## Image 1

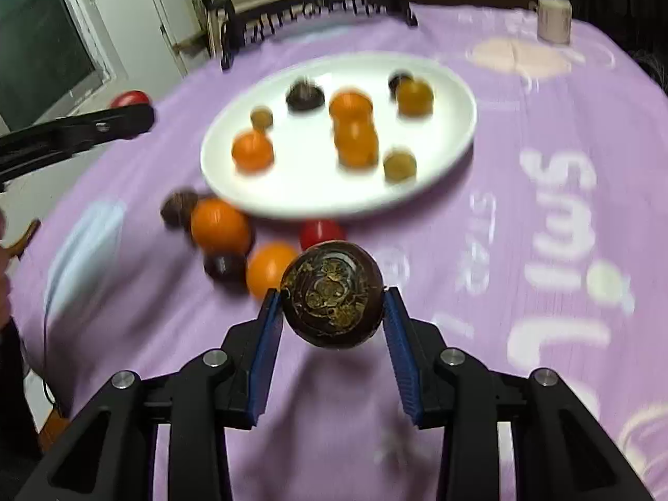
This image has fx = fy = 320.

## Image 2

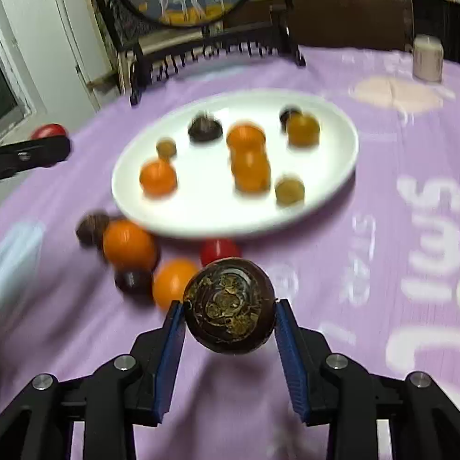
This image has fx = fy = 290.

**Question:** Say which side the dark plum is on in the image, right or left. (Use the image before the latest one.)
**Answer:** left

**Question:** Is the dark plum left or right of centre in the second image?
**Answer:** left

